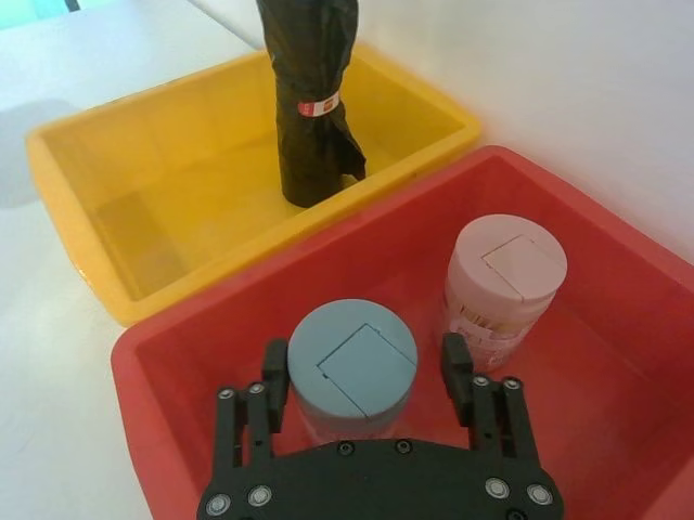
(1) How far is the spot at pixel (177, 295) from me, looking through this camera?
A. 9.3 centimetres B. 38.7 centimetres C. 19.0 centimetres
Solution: C
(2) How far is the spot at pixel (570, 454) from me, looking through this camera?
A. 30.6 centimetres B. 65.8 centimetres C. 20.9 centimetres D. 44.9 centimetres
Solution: C
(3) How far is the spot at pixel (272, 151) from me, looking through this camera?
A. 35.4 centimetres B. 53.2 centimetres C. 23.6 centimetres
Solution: A
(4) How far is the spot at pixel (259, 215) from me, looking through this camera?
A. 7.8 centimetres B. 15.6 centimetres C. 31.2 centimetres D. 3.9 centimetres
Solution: C
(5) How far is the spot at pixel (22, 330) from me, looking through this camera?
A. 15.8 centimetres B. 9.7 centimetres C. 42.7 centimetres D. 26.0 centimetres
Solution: D
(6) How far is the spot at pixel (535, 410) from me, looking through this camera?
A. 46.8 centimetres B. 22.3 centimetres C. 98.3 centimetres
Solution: B
